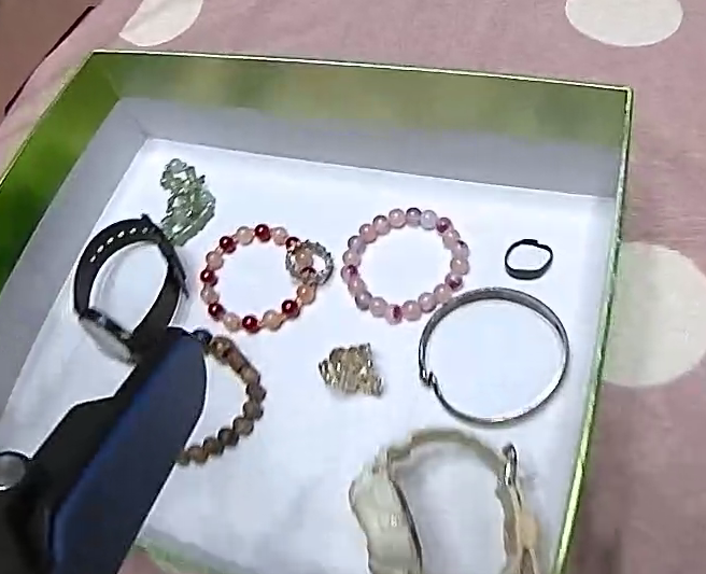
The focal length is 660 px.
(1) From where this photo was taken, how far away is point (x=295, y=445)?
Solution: approximately 0.270 metres
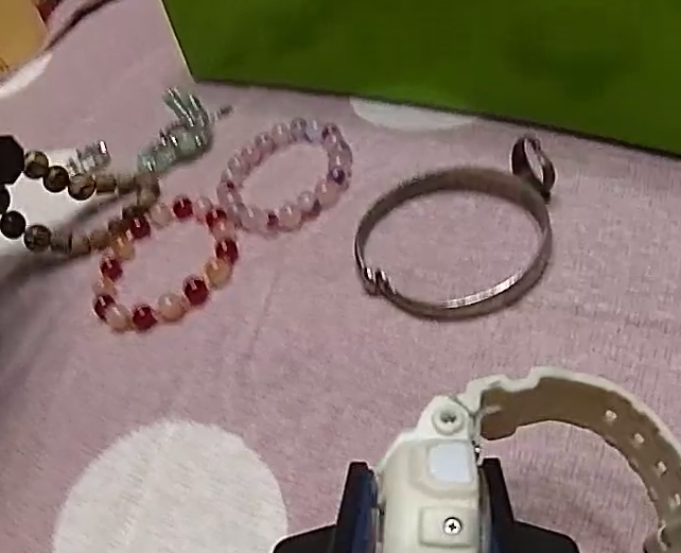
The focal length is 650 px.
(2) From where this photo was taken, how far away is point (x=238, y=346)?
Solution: approximately 0.195 metres
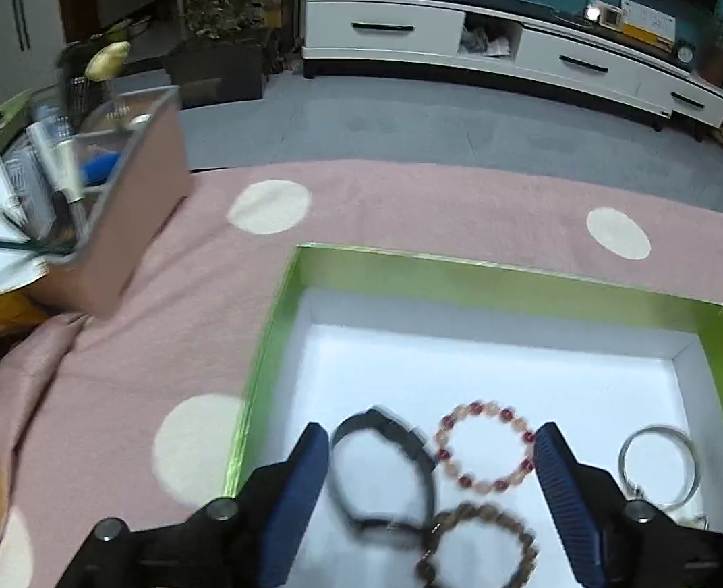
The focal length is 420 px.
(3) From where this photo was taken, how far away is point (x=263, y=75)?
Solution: approximately 1.408 metres
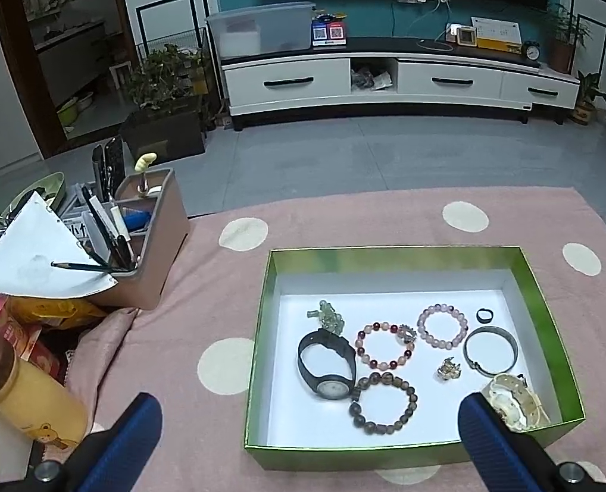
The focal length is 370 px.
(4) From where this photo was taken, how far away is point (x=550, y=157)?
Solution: approximately 1.535 metres
